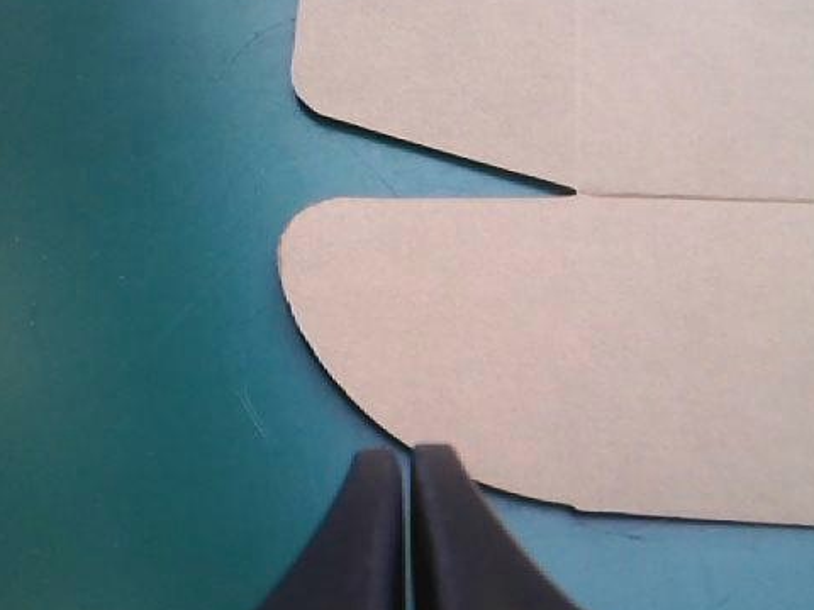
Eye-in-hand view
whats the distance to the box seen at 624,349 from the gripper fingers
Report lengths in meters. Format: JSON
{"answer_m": 0.145}
